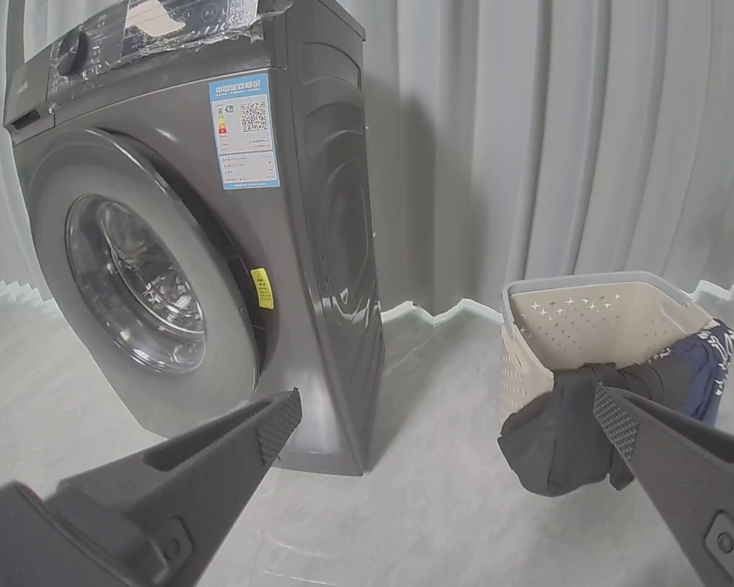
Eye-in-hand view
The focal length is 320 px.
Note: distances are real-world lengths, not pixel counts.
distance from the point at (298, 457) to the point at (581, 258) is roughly 1005 millimetres
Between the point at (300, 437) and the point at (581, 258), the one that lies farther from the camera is the point at (581, 258).
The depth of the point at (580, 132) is 634 millimetres.
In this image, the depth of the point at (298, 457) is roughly 615 millimetres.
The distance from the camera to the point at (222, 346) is 403 millimetres.
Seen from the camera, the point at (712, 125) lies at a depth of 532 millimetres.
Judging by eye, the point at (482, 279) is 995 millimetres from the camera.
